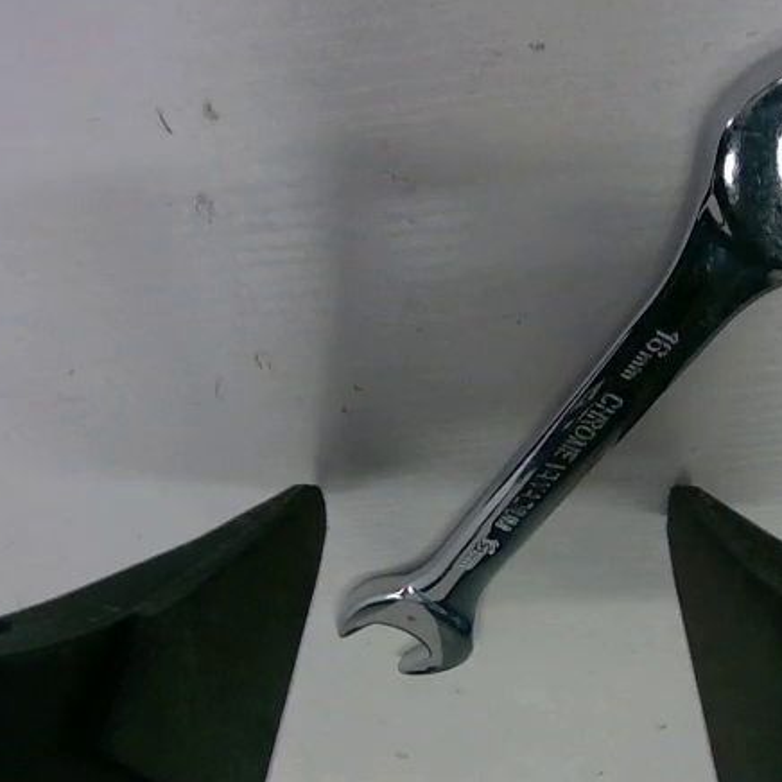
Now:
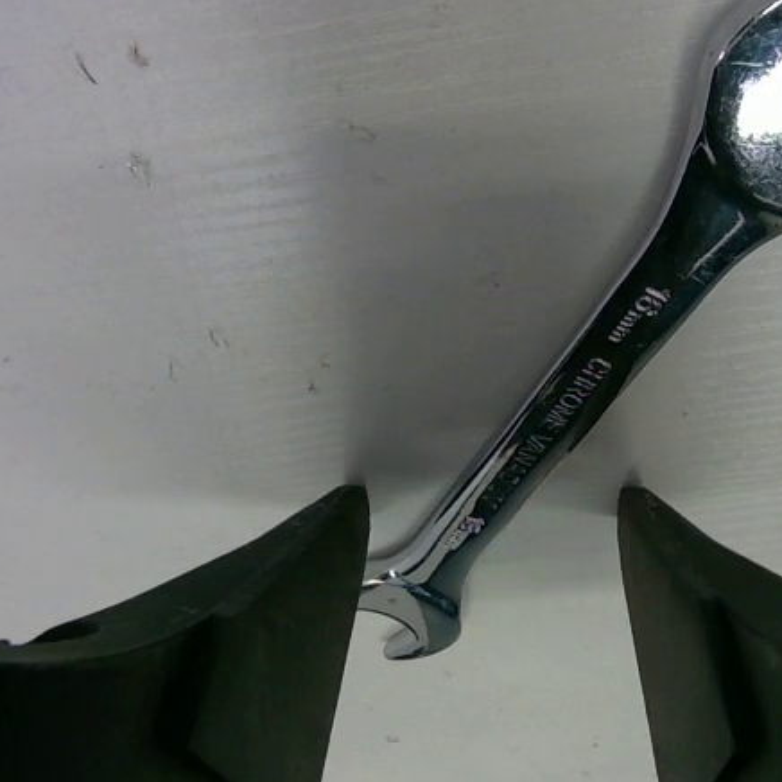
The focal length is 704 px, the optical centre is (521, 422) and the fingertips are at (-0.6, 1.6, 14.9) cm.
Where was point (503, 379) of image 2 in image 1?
[521, 410]
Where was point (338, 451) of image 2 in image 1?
[363, 469]
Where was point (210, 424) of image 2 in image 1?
[250, 438]
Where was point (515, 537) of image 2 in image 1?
[530, 555]
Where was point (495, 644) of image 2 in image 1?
[508, 662]
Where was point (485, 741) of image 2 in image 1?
[493, 762]
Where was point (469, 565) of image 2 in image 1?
[483, 585]
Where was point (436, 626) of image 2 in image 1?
[450, 643]
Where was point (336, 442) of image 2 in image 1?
[362, 460]
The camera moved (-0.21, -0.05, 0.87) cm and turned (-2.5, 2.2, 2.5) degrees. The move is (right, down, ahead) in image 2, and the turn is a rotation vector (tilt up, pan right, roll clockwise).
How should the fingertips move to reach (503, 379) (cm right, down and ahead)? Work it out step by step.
Match in image 1: (521, 410)
Lens distortion: small
With the camera's turn undone = (521, 410) rotated by (2.5, -2.2, -2.5) degrees = (493, 380)
Shift in x = 493 - 503 = -10 px
Pixels from centre = 493 - 521 = -28 px
Depth = (focal length * move right - pixels from centre * move ahead) / shift = (704 * (-0.21) - (-28) * 0.87) / (-10) = (-147.84 - (-24.36)) / (-10) = -123.48 / (-10) = 12.3 cm
Right of the camera = (x - centre x) * depth / focal length = (503 - 521) * 12.3 / 704 = -0.3 cm
Down from the camera = (y - centre y) * depth / focal length = (379 - 422) * 12.3 / 704 = -0.8 cm
From the fingertips = (right, down, depth) - fingertips = (-0.3, -0.8, 12.3) - (-0.6, 1.6, 14.9) = (0.3, -2.4, -2.6) cm
Would closing now pinch that exact spot? no
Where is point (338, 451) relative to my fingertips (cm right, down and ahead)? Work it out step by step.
Match in image 1: (363, 469)
Lens distortion: small
With the camera's turn undone = (363, 469) rotated by (2.5, -2.2, -2.5) degrees = (336, 446)
Shift in y = 446 - 451 = -5 px, too small to triangulate
Depth by eye ≈ 13.9 cm
Right of the camera = (x - centre x) * depth / focal length = (338 - 521) * 13.9 / 704 = -3.6 cm
Down from the camera = (y - centre y) * depth / focal length = (451 - 422) * 13.9 / 704 = 0.6 cm
From the fingertips = (right, down, depth) - fingertips = (-3.6, 0.6, 13.9) - (-0.6, 1.6, 14.9) = (-3.0, -1.0, -1.0) cm
Would closing now pinch that exact spot? maybe
